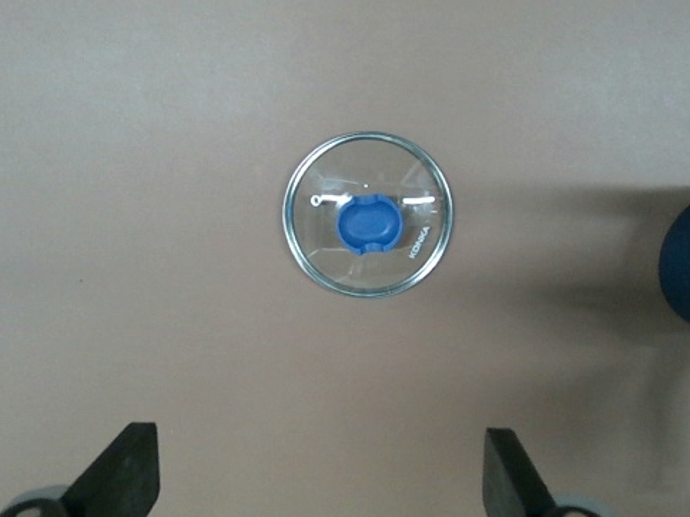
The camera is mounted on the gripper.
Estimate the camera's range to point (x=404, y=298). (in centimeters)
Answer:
59.1 cm
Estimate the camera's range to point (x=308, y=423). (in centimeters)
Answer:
62.6 cm
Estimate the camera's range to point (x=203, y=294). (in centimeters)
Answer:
59.7 cm
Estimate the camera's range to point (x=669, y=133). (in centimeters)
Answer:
54.4 cm
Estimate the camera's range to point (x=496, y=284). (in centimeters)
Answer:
58.4 cm
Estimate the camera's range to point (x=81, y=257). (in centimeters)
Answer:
59.1 cm
